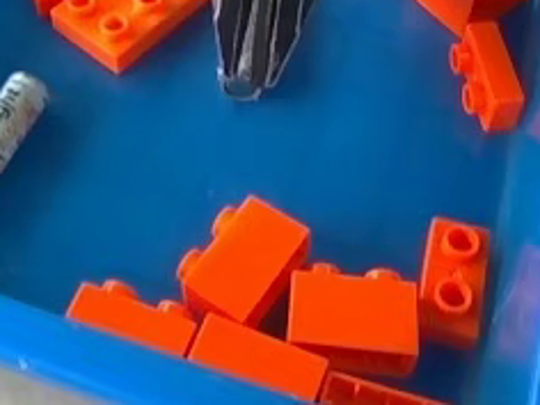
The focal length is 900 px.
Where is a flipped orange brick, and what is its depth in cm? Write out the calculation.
Location: (234, 348)
Edge pixels: (197, 335), (320, 384)
Size in pixels = sqrt((320 - 197)^2 + (384 - 335)^2) = 132 px
True size ≈ 2.9 cm
Distance from the camera = focal length * true size / size in pixels = 900 * 2.9 / 132 = 19.8 cm
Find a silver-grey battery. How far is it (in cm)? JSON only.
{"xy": [5, 124], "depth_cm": 24.8}
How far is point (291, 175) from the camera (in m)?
0.25
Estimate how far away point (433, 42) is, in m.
0.27
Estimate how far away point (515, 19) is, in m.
0.27
